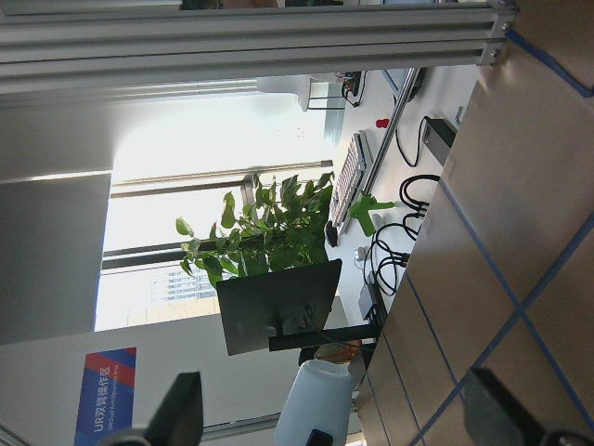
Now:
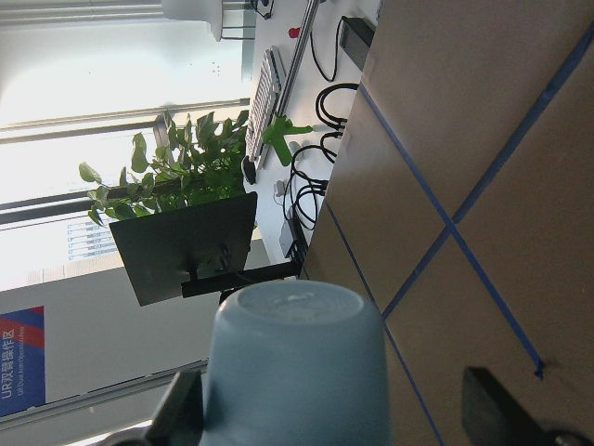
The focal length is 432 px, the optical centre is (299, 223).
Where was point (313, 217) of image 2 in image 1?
[392, 285]
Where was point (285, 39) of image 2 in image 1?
[372, 127]
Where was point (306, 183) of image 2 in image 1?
[388, 255]
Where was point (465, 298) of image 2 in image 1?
[534, 376]
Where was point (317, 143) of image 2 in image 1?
[400, 221]
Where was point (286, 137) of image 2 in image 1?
[370, 211]
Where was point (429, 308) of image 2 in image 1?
[502, 382]
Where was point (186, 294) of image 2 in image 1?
[272, 347]
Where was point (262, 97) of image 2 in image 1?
[348, 172]
